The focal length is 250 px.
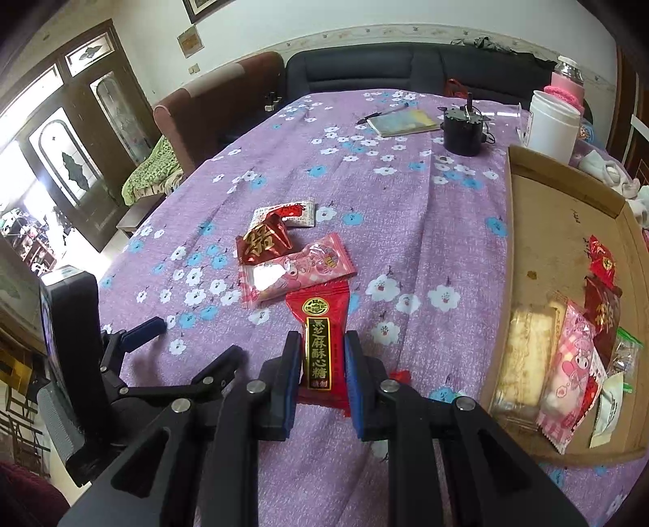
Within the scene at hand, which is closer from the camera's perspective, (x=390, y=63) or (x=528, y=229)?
(x=528, y=229)

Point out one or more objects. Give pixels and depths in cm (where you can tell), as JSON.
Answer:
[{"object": "pink cartoon-printed packet", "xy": [572, 361]}, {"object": "dark red wrapper", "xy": [602, 312]}, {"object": "clear-wrapped pale cake", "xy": [523, 357]}, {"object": "worktop", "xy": [406, 227], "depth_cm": 21.8}, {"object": "shallow brown cardboard tray", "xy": [568, 191]}]

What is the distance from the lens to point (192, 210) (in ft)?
1.094

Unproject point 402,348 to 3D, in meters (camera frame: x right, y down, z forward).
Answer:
(0.056, 0.052, 0.162)

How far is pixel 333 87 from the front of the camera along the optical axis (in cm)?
118.2

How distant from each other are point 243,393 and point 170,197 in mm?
424

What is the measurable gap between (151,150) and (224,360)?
3.515 m

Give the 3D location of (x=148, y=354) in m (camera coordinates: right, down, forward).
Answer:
(-0.179, 0.084, 0.201)

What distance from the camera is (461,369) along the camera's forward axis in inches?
5.58

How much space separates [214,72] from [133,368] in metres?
1.583

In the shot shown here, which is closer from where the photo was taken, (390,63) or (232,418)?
(232,418)

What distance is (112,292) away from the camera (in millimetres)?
270

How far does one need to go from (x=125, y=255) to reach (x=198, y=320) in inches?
9.15

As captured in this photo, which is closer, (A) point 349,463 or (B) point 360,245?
(A) point 349,463

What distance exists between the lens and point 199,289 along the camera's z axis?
0.778ft

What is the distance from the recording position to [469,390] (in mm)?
132

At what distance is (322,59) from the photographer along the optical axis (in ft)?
3.575

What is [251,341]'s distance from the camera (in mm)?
191
